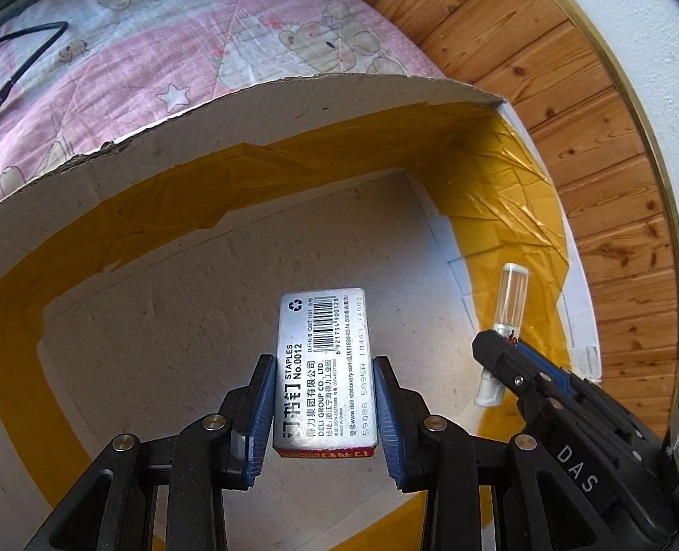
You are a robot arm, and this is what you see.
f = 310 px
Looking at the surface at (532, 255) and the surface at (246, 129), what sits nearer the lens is the surface at (246, 129).
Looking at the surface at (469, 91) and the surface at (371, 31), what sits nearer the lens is the surface at (469, 91).
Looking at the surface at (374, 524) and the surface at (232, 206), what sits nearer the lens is the surface at (232, 206).
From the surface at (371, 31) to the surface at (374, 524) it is 49.3 cm.
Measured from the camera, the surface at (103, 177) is 6.1 cm away.
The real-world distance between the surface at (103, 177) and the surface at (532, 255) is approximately 24.0 cm.
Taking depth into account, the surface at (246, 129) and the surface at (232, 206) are 6.3 cm apart.
